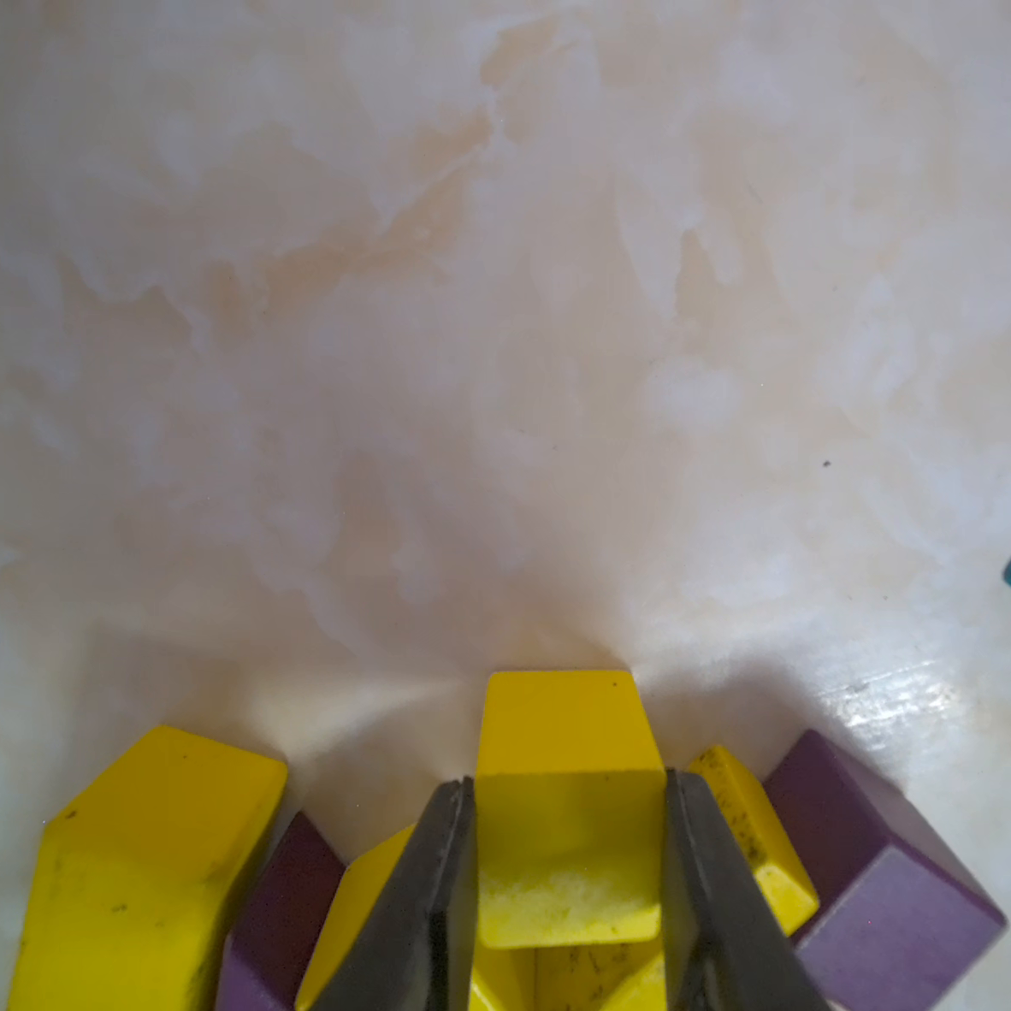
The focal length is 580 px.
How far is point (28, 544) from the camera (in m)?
0.11
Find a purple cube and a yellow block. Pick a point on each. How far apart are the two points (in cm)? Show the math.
Purple cube: pixel (263, 960), depth ≈ 9.8 cm
Yellow block: pixel (149, 846), depth ≈ 9.3 cm
Offset across the image ≈ 2.6 cm
Depth offset = 9.8 - 9.3 = 0.5 cm
Straight-line distance = sqrt(offset across the image^2 + depth offset^2) = sqrt(2.6^2 + 0.5^2) = 2.6 cm
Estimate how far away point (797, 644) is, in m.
0.12
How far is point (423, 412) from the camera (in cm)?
10.6
